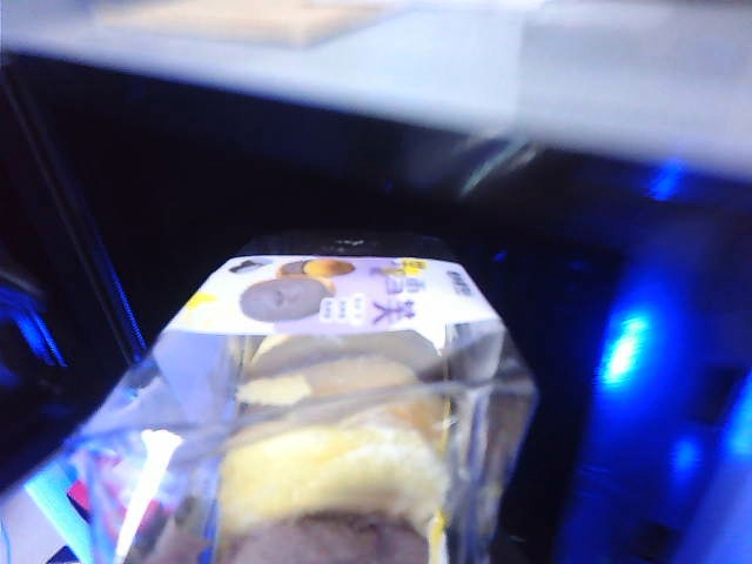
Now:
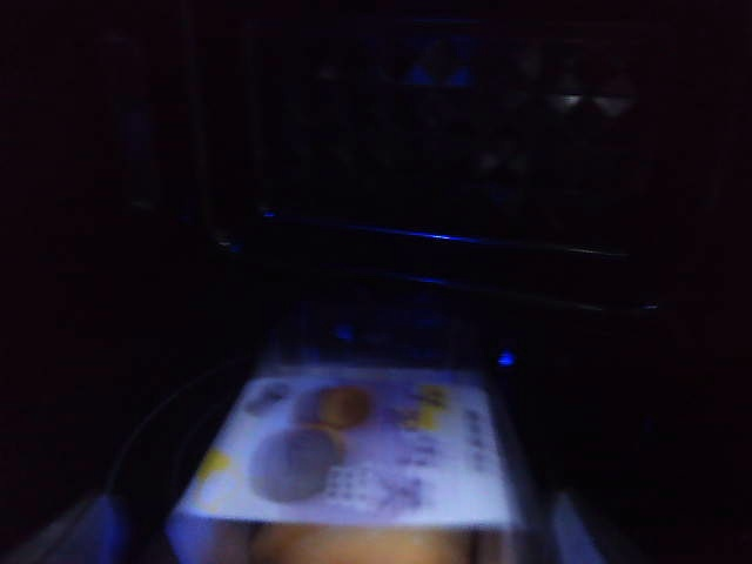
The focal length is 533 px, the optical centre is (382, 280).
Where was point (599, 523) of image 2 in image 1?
on the gripper
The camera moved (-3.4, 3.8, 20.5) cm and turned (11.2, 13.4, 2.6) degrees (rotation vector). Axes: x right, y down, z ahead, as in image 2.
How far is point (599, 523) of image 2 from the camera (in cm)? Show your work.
In image 1: it moves with the camera, so can't triangulate
Depth by eye ≈ 8.5 cm
